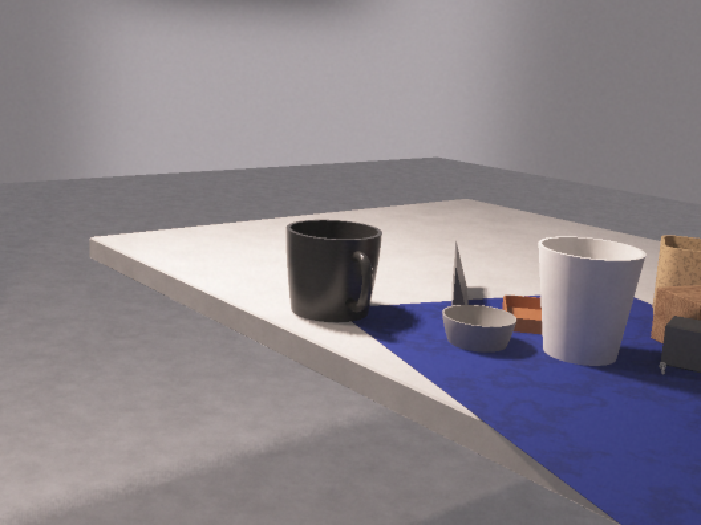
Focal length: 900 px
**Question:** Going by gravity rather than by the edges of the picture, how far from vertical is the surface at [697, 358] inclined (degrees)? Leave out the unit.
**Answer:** 0

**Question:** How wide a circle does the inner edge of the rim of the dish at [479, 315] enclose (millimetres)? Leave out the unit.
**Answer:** 65

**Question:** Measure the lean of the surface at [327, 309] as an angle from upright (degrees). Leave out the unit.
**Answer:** 9

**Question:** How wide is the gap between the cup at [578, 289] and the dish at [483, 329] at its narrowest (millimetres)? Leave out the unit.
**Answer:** 22

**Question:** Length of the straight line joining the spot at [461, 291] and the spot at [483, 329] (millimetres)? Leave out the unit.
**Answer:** 98

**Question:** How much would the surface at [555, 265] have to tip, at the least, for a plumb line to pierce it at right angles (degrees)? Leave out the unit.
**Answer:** 82

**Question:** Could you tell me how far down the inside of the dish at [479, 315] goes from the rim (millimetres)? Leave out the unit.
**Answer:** 20

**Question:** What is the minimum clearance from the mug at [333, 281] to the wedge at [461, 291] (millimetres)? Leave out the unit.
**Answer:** 76

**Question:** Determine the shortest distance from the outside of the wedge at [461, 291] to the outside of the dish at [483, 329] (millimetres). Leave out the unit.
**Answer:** 31

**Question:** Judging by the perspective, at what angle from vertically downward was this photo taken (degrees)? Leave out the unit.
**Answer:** 76

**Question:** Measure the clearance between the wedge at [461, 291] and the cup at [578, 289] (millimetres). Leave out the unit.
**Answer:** 84

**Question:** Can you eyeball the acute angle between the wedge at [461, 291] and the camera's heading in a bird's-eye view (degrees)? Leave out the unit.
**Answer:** 6

